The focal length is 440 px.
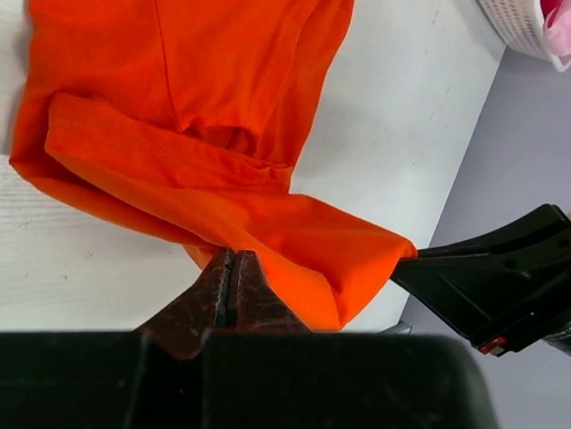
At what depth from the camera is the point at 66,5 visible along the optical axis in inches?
8.34

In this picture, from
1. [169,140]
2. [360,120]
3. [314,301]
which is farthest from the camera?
[360,120]

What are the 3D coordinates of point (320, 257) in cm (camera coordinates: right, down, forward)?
(2.0, 2.6, 26.4)

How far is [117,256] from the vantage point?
30.0cm

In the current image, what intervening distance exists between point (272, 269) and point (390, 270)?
124 millimetres

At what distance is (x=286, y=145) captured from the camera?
1.233ft

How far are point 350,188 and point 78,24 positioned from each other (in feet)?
1.152

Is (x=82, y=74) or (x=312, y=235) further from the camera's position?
(x=312, y=235)

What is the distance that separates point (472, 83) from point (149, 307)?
0.574 m

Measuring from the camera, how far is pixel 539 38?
0.554 m

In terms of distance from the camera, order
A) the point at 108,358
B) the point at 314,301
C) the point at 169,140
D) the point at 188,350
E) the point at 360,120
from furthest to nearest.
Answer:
the point at 360,120, the point at 169,140, the point at 314,301, the point at 188,350, the point at 108,358

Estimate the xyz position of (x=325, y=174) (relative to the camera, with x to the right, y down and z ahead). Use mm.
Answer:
(41, -41, 461)

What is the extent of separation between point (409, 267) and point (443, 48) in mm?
358

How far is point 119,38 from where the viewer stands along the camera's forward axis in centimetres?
23.7

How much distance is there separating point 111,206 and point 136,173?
0.110 ft

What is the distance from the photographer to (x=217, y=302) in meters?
0.095

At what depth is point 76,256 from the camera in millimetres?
274

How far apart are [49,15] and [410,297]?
81.5 centimetres

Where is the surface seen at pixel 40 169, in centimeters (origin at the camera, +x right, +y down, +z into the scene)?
(-13.3, -2.5, 22.8)

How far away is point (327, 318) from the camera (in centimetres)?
23.2

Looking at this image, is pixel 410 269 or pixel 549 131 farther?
pixel 549 131

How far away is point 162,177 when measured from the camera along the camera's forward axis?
0.933 ft

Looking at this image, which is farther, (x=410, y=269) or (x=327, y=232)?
(x=410, y=269)
